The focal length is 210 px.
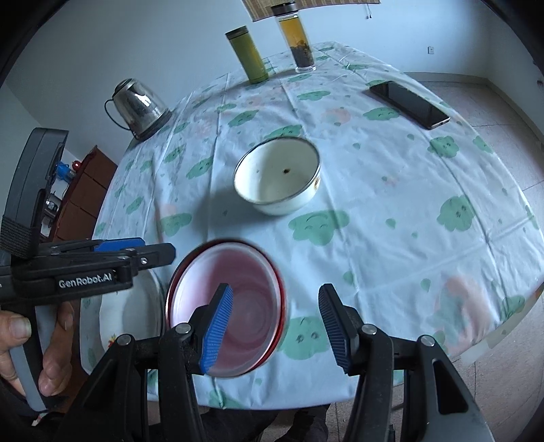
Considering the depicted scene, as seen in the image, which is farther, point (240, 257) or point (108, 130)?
point (108, 130)

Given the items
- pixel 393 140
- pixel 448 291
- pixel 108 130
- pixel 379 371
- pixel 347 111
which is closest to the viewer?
pixel 379 371

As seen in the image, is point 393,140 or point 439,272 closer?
point 439,272

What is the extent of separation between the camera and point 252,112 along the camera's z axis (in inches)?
15.58

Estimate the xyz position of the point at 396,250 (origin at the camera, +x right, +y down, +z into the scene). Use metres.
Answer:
(0.128, 0.017, 0.191)

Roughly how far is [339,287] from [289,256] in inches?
2.54

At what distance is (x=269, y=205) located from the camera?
216mm

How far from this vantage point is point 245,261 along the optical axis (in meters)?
0.183

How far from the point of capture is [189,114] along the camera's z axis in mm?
537

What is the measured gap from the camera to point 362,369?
2.42 inches

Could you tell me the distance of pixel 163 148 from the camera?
1.566ft

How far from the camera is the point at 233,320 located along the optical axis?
203 mm

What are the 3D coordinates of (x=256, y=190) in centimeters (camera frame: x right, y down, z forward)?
(-2.3, -5.9, 28.0)

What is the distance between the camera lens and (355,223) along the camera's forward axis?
0.219 m

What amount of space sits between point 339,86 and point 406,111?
0.166m

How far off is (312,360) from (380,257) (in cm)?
12.4

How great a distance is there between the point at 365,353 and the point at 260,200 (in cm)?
23.6

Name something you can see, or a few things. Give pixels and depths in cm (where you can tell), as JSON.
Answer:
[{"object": "green flask", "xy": [248, 54]}, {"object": "black phone", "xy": [409, 103], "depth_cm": 26.3}, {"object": "glass tea bottle", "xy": [296, 37]}]
